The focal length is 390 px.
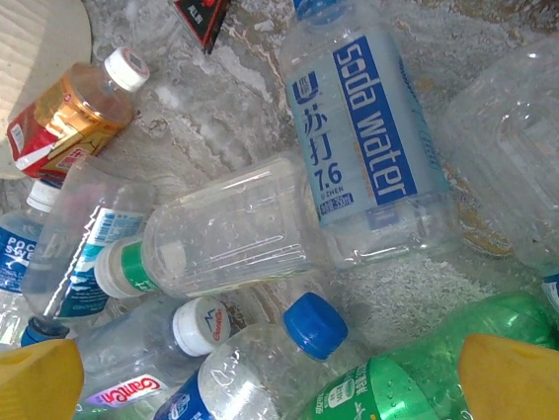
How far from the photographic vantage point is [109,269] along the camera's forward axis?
0.244 meters

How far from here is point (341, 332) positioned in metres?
0.187

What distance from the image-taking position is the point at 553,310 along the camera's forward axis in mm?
139

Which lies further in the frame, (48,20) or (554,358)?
(48,20)

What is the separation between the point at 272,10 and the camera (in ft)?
0.881

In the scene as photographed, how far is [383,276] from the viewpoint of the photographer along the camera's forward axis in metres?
0.208

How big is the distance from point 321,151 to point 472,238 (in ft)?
0.285

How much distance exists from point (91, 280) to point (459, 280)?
238mm

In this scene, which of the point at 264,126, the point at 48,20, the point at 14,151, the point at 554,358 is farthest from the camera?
the point at 48,20

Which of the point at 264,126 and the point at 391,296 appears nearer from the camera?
the point at 391,296

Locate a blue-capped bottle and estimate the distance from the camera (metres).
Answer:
(246, 386), 0.183 metres

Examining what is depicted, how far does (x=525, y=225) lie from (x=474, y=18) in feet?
0.416

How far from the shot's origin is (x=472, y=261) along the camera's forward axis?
0.618 feet

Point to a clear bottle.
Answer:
(236, 233)

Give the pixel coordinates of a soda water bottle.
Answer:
(364, 140)

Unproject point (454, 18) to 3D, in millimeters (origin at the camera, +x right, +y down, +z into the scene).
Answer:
(94, -102, 207)

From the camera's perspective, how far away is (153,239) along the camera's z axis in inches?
8.56

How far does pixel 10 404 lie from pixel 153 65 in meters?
0.305

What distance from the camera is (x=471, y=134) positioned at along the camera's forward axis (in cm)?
14.1

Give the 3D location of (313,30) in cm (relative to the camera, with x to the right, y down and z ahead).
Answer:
(1.6, -8.6, 18.5)
